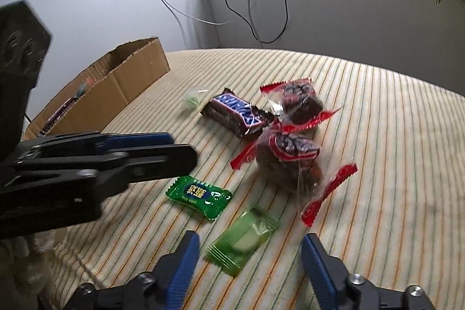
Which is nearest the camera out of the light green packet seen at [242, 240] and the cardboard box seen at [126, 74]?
The light green packet
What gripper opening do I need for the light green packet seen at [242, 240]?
0.9in
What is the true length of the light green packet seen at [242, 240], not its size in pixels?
1.8in
